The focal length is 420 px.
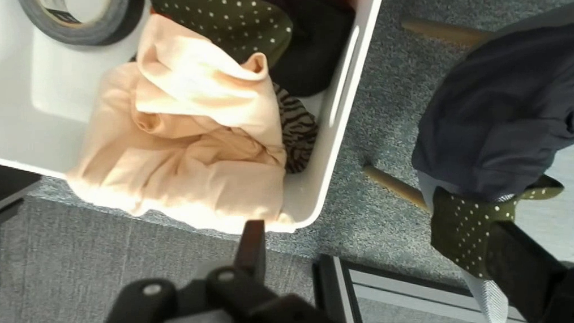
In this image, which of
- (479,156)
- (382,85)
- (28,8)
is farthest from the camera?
(382,85)

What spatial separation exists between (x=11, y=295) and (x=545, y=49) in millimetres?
1665

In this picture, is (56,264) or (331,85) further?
(56,264)

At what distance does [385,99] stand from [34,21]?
892 mm

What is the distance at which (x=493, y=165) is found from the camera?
0.40 meters

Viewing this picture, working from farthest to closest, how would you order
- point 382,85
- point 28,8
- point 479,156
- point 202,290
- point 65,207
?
point 65,207
point 382,85
point 28,8
point 479,156
point 202,290

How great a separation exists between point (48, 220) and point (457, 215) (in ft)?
4.26

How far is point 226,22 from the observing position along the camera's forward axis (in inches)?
16.73

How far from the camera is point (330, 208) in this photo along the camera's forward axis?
1271mm

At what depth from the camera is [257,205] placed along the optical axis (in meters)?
0.41

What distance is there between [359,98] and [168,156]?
0.82 m

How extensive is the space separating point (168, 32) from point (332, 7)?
0.533 feet

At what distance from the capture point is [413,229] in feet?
4.22

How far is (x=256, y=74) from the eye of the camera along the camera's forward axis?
411 millimetres

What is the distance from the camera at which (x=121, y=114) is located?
440mm

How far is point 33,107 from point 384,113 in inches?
34.77

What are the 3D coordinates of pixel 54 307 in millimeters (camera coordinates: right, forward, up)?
(-797, 1432, -502)

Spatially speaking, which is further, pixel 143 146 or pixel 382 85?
pixel 382 85

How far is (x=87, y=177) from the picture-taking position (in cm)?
39.8

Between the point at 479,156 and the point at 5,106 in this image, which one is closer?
the point at 479,156

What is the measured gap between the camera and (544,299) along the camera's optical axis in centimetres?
12.1

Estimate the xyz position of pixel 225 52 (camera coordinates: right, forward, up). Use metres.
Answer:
(-0.063, 0.438, 0.112)

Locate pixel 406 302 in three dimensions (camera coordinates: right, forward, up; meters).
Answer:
(0.379, 1.286, -0.448)
